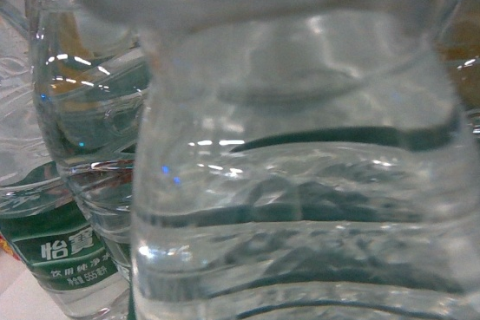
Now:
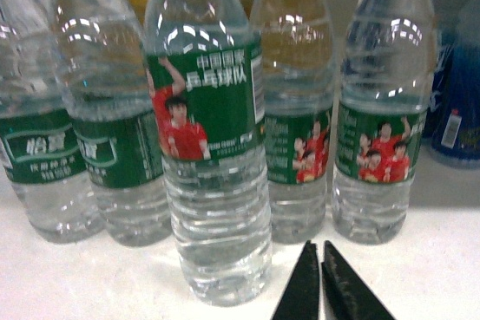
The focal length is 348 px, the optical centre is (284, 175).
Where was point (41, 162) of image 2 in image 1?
[64, 267]
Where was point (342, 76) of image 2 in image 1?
out of view
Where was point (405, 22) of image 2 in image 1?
out of view
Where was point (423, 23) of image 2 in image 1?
out of view
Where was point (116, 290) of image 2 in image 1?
out of view
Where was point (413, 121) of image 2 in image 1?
out of view
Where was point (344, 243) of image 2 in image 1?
out of view
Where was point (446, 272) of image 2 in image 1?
out of view
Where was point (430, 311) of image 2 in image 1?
out of view
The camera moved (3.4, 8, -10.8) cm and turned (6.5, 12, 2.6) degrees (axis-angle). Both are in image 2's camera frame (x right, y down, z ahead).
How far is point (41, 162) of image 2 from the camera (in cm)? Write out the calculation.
Same point in image 1: (64, 267)
Lens distortion: small
Corrected for the turn = (64, 267) rotated by (-6.5, -12, -2.6) degrees = (-63, 347)
Parallax in y = 347 - 162 = 185 px
Pixels from centre = 347 - 175 = 172 px
Depth = (focal length * move down - pixels from centre * move ahead) / parallax = (348 * 8 - 172 * (-10.8)) / 185 = (2784 - (-1857.6)) / 185 = 4641.6 / 185 = 25.1 cm
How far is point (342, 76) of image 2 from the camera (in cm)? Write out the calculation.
Same point in image 1: out of view, so can't triangulate
Depth: about 23.4 cm
